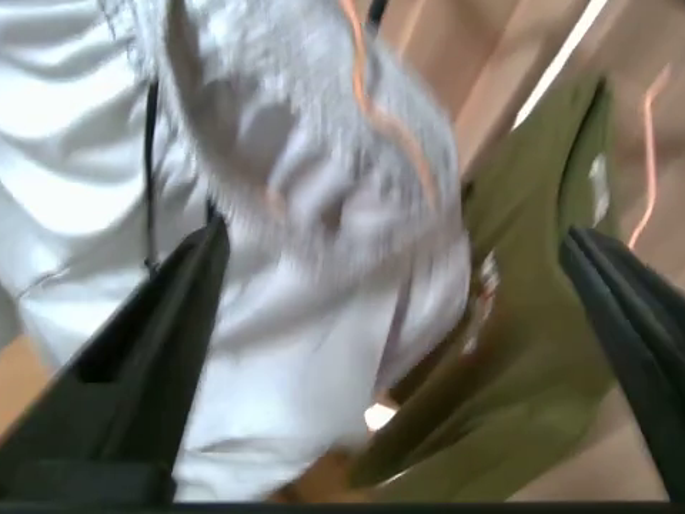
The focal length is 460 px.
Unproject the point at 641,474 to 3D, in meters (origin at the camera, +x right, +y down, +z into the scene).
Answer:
(0.444, 0.323, 0.659)

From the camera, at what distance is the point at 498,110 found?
62.8 cm

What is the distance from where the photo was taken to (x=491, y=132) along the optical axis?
63.8 centimetres

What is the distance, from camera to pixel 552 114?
0.466 m

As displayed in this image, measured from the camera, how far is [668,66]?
445mm

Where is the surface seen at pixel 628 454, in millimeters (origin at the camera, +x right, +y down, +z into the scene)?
(425, 293, 660)

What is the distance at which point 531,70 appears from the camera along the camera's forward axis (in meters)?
0.560

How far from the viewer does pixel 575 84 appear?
44.3cm

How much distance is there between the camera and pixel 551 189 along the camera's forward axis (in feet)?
1.367

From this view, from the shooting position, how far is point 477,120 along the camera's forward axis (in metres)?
0.669

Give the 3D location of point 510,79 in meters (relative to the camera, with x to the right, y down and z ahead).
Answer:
(0.223, -0.236, 0.602)

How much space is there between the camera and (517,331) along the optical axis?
39.3 cm
